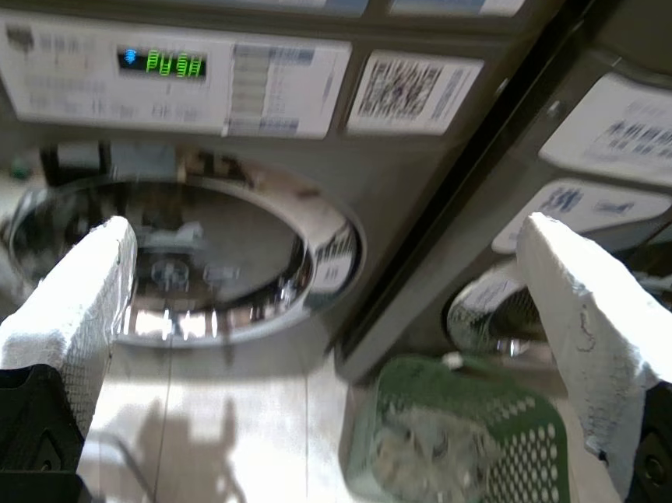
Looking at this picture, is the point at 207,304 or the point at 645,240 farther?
the point at 207,304

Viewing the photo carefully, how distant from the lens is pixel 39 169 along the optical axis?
0.505m

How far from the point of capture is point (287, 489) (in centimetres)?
113.7

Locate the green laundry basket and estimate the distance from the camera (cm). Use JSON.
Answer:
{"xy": [530, 434], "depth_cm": 111.3}

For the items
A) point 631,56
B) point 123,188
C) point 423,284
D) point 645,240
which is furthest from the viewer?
point 423,284

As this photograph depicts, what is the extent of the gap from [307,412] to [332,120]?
905mm

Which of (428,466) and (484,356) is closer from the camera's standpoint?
(484,356)

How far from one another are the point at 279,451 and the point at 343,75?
967 millimetres

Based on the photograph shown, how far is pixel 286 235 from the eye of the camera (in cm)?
68.9

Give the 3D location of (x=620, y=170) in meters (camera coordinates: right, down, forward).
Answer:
(0.291, -0.084, 0.552)

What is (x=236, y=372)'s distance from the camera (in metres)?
1.154

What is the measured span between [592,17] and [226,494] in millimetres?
1088

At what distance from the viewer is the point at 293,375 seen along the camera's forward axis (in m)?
1.240

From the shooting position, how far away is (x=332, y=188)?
582 millimetres

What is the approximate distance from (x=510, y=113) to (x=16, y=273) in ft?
2.216

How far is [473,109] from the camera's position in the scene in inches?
19.76

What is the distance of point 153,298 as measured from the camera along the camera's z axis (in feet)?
2.594

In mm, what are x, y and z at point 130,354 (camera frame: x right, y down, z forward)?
(-418, 209, 996)
